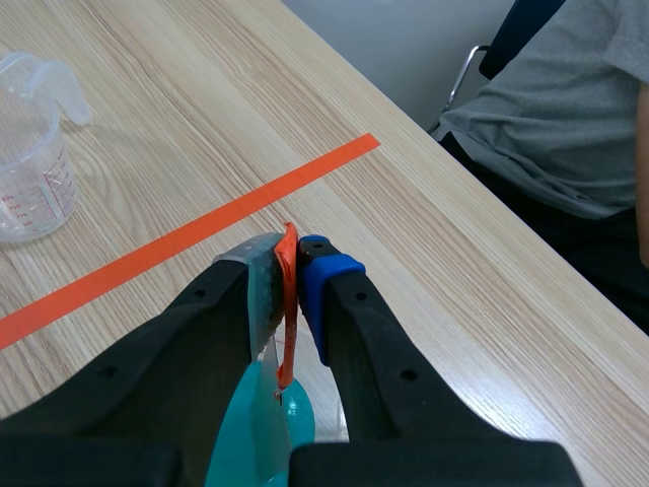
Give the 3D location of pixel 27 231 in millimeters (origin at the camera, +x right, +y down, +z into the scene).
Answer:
(-212, -7, 274)

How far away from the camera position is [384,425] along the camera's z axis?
0.061 meters

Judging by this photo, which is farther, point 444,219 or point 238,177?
point 444,219

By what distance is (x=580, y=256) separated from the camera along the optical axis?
2.100 feet

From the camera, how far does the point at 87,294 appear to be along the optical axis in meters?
0.281

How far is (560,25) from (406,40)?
34.4cm

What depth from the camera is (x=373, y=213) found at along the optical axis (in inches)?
14.75

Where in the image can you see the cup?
(32,147)

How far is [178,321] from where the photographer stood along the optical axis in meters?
0.076

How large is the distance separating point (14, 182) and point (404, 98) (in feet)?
2.859

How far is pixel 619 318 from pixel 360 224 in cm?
26.6

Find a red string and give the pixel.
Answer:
[287, 304]

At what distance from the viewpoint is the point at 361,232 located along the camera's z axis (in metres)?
0.361

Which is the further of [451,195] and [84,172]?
[451,195]

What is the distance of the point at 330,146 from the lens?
405 millimetres

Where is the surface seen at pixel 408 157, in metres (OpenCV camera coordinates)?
(0.082, -0.089, 0.422)

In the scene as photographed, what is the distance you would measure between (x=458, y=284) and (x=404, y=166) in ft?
0.447

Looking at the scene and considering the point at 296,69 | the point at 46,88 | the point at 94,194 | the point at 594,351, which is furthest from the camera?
the point at 296,69

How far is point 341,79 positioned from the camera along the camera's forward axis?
0.464 m
